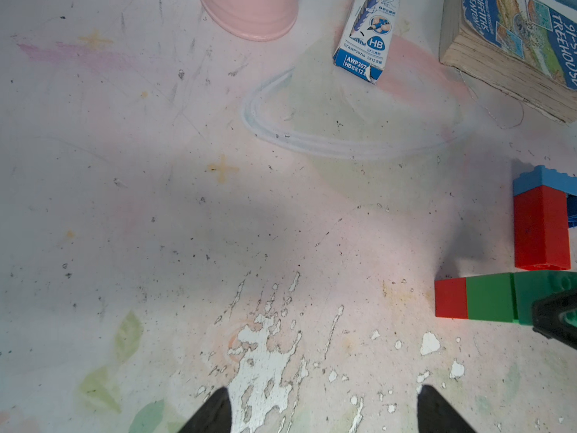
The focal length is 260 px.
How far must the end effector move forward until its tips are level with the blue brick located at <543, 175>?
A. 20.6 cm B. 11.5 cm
A
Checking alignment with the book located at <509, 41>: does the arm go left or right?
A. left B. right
B
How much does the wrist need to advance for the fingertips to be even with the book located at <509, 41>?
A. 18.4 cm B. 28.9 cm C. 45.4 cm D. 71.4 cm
B
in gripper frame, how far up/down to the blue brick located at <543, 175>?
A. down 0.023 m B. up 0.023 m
B
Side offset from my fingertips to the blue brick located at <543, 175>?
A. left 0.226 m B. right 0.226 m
B
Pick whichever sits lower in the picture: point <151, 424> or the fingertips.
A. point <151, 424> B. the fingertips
A
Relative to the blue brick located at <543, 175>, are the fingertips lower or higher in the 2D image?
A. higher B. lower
B
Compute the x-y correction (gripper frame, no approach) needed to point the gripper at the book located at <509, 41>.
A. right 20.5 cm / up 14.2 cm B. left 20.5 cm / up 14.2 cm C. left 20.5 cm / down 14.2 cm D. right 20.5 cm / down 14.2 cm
A
